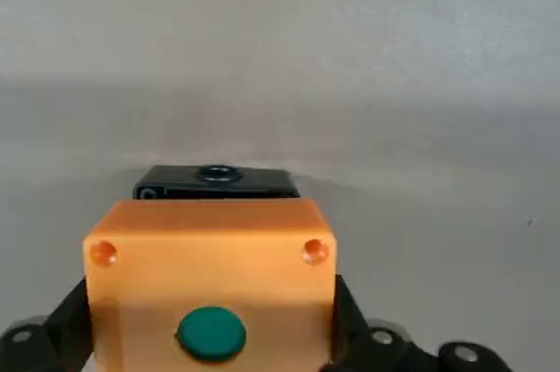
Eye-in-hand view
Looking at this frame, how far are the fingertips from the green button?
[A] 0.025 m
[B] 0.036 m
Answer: [B] 0.036 m
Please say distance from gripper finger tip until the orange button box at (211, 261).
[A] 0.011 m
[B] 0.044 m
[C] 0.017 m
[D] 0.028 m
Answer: [B] 0.044 m
